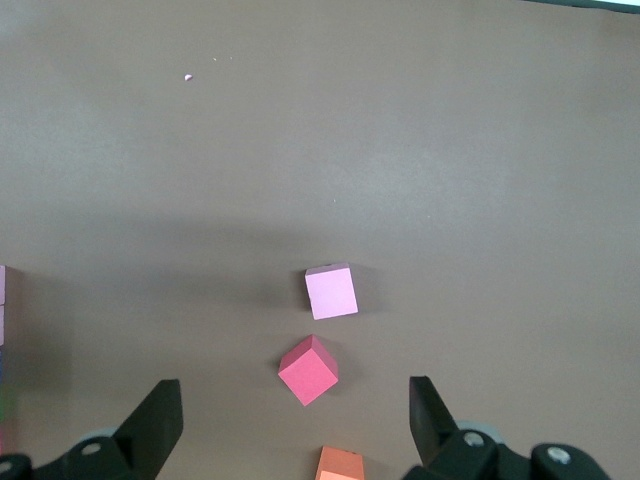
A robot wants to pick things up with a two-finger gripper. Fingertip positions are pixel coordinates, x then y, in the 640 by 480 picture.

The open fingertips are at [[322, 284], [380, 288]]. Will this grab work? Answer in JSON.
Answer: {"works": false, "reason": "finger_hits_object"}

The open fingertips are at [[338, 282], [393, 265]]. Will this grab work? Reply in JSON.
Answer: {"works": false, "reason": "finger_hits_object"}

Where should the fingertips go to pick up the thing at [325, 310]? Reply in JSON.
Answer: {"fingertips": [[303, 294], [359, 283]]}

